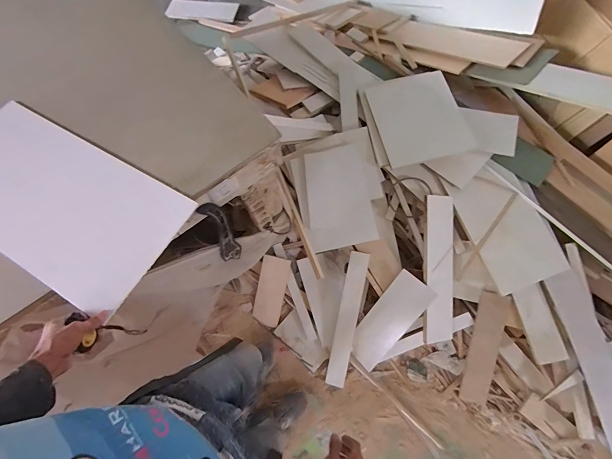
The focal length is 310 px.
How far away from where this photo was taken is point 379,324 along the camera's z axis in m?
1.222

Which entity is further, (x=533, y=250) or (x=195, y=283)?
(x=533, y=250)

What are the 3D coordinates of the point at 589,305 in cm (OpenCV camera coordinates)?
(106.1, 28.5, 116.8)

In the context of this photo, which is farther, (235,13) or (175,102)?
(235,13)

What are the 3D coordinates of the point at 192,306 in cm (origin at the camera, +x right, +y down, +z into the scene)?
(-38.5, 26.1, 106.1)

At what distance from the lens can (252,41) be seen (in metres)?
1.537

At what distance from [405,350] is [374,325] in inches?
6.23

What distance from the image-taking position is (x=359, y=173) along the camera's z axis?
3.904 ft

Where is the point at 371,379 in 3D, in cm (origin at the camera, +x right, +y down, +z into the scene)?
(26.3, 60.0, 124.8)

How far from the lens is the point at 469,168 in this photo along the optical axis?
1161mm

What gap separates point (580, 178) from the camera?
49.57 inches

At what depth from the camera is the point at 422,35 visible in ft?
4.532

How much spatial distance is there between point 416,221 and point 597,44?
974mm

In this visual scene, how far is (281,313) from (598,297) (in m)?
1.365

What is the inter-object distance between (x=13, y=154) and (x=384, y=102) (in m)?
1.144

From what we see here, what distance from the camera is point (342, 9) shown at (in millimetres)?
1632

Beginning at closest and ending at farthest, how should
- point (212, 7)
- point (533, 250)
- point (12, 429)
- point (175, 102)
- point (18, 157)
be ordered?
point (12, 429)
point (18, 157)
point (175, 102)
point (533, 250)
point (212, 7)

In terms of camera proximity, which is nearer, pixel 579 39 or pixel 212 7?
pixel 579 39

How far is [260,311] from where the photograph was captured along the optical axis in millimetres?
1338

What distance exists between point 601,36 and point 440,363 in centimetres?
140.2

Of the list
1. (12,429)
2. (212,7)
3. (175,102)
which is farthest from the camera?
(212,7)

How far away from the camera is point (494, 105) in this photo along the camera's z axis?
1.336 metres

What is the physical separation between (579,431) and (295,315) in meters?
1.104
